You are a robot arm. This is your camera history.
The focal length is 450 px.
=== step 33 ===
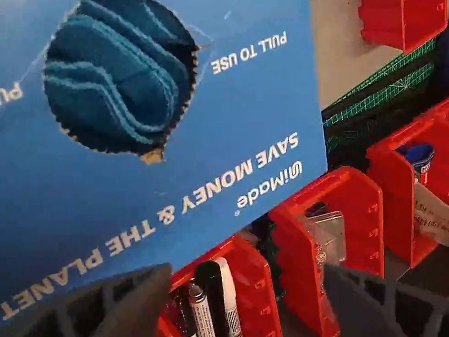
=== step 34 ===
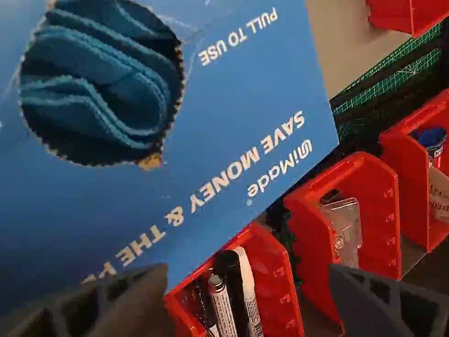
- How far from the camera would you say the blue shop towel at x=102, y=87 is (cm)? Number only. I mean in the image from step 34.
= 14.0
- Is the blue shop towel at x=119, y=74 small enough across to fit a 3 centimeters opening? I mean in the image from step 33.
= No
